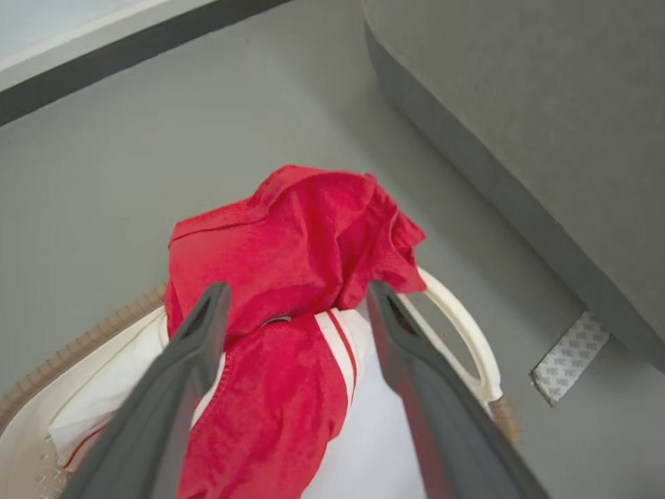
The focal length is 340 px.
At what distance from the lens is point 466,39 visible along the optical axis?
1.029 feet

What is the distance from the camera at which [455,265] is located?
0.436 meters

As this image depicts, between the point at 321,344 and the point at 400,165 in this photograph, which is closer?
the point at 321,344

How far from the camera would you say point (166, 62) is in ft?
1.555

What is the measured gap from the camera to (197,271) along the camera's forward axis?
0.212 metres

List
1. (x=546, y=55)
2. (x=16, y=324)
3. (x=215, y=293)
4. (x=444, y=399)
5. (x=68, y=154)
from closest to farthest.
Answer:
(x=444, y=399)
(x=215, y=293)
(x=546, y=55)
(x=16, y=324)
(x=68, y=154)

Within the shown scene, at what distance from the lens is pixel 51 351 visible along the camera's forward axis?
310 millimetres

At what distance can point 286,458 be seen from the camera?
0.201m

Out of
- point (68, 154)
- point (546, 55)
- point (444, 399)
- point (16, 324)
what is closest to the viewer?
point (444, 399)

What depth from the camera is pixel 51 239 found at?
13.86 inches

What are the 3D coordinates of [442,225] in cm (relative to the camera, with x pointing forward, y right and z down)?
(45.3, 14.0, -3.0)

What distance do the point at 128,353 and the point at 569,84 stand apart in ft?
1.221

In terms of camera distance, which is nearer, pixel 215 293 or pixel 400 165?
pixel 215 293

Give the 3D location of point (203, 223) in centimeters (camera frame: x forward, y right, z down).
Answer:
(24.4, -9.6, -2.0)

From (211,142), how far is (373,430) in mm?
386

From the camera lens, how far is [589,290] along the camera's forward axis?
14.55 inches

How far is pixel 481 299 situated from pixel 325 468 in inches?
10.58

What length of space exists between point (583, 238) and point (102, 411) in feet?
1.390

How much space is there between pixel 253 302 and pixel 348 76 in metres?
0.432

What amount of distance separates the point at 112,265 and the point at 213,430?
253mm

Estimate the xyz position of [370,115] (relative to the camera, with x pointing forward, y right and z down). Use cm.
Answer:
(50.0, 5.3, -19.2)

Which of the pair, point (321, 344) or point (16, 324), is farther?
point (16, 324)

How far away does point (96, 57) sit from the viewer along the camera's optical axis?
0.408m
